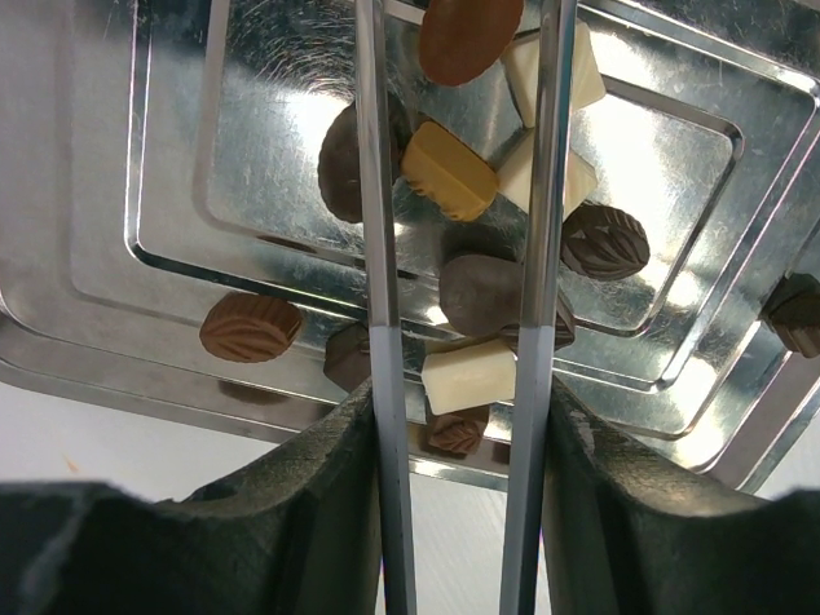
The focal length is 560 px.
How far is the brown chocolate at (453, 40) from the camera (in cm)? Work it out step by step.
True size ≈ 2.6 cm
Edges: (419, 40), (510, 40)
Size in the image = 510 − 419 = 91 px
Distance from the camera = focal length × true size ÷ size in the image = 560 × 2.6 ÷ 91 = 16.0 cm
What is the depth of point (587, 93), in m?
0.169
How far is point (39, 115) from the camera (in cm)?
17.8
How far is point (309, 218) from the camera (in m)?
0.199
